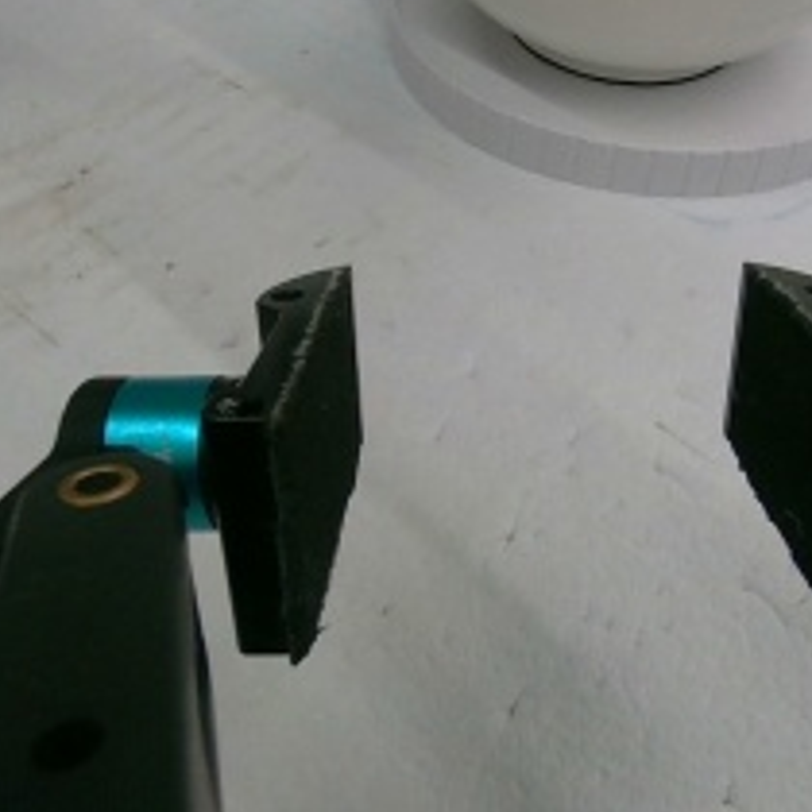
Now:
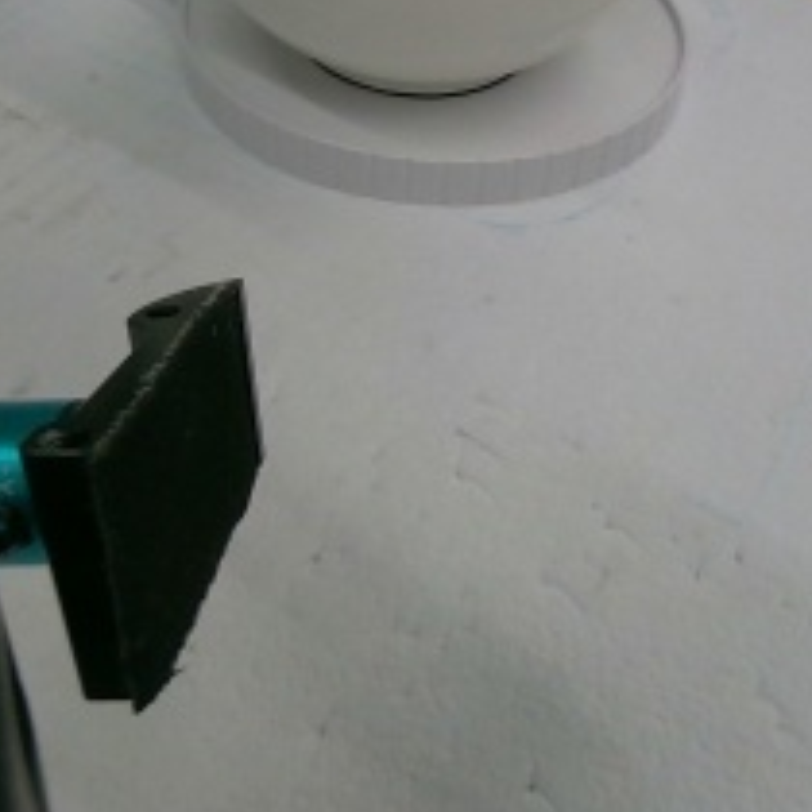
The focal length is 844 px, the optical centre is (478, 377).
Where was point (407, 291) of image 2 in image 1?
[607, 279]
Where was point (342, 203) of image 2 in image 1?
[542, 186]
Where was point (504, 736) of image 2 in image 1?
[700, 742]
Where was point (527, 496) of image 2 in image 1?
[728, 498]
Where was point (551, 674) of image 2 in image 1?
[751, 685]
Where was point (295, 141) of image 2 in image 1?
[501, 121]
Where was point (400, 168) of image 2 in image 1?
[605, 154]
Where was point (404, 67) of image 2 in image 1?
[620, 52]
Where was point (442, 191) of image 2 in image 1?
[646, 180]
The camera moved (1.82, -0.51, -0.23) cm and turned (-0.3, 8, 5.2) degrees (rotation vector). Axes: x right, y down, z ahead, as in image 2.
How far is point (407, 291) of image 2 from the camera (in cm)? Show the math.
Match in image 1: (607, 279)
Lens distortion: small
Corrected for the turn = (607, 279) rotated by (0.3, -8, -5.2) degrees = (479, 270)
Disparity in x = 479 − 407 = 72 px
Pixels from centre = 479 − 478 = 1 px
Depth = (focal length × move right − pixels from centre × move ahead) ÷ disparity = (844 × 1.82 − 1 × (-0.23)) ÷ 72 = (1536.08 − (-0.23)) ÷ 72 = 1536.31 ÷ 72 = 21.3 cm
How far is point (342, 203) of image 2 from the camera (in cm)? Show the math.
Match in image 1: (542, 186)
Lens distortion: small
Corrected for the turn = (542, 186) rotated by (0.3, -8, -5.2) degrees = (406, 182)
Disparity in x = 406 − 342 = 64 px
Pixels from centre = 406 − 478 = -72 px
Depth = (focal length × move right − pixels from centre × move ahead) ÷ disparity = (844 × 1.82 − (-72) × (-0.23)) ÷ 64 = (1536.08 − 16.56) ÷ 64 = 1519.52 ÷ 64 = 23.7 cm
